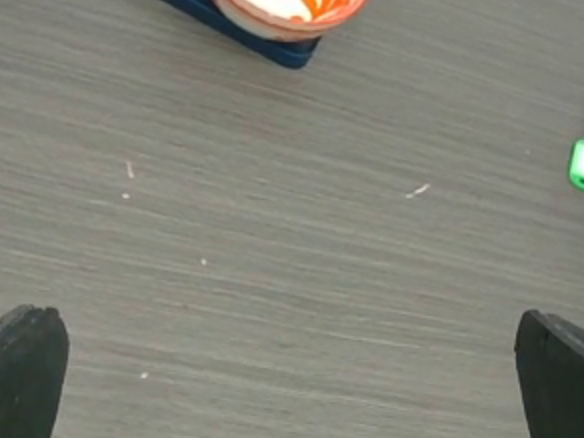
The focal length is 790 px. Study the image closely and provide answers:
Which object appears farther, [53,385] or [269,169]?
[269,169]

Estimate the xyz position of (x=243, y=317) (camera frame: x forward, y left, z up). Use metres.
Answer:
(0.417, 0.026, -0.052)

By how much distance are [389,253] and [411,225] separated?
0.096 feet

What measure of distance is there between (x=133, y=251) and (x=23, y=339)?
0.285 metres

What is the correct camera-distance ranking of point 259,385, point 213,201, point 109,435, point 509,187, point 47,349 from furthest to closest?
point 509,187
point 213,201
point 259,385
point 109,435
point 47,349

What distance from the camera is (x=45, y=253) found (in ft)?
1.293

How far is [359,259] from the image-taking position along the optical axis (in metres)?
0.464

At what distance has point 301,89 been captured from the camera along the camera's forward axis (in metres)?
0.515

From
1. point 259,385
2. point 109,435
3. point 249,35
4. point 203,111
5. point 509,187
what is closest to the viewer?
point 109,435

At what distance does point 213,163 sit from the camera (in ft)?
1.509

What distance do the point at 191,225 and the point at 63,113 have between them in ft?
0.311

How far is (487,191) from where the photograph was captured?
0.532 m

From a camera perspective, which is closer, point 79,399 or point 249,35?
point 79,399

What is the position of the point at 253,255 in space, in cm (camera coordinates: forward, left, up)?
(43.9, 2.2, -2.0)

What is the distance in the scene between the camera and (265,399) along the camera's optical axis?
0.398 meters

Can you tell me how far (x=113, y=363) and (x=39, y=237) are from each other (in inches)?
2.96

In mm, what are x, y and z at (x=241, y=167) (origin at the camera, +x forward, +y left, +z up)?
(466, 30, 31)

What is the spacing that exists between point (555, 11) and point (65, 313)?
49.6 cm

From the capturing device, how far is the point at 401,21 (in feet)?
1.928

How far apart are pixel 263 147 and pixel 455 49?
0.201 metres

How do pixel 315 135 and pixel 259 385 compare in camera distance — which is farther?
pixel 315 135

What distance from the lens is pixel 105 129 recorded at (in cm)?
44.3

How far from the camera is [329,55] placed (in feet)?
1.775
